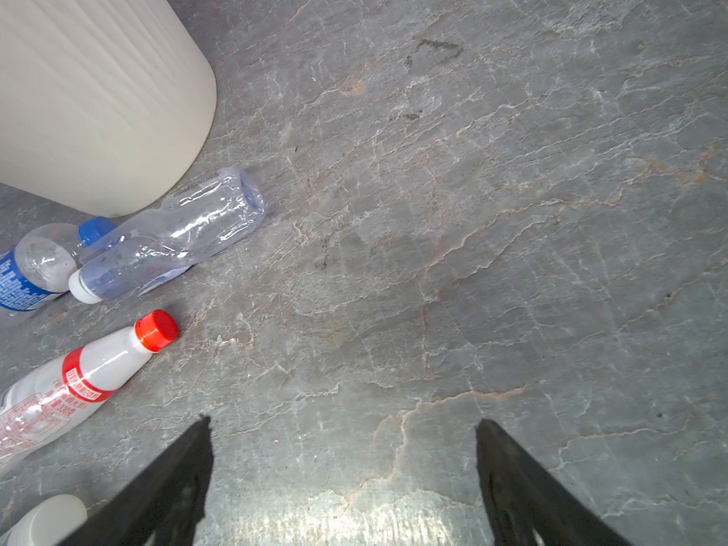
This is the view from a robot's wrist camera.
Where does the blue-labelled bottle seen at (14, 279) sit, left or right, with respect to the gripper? My answer: left.
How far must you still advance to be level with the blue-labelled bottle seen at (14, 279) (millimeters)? That'd be 185 millimeters.
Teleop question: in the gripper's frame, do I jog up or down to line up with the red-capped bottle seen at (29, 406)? In the gripper's own frame, the vertical direction toward the red-capped bottle seen at (29, 406) is down.
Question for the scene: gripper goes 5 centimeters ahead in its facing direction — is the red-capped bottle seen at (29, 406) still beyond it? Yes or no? yes
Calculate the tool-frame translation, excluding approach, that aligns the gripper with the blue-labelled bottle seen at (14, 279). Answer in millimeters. Move the gripper 298 millimeters to the left and 51 millimeters down.
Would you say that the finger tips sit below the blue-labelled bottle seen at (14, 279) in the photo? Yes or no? Yes.
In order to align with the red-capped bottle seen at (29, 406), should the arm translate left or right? The answer is left.
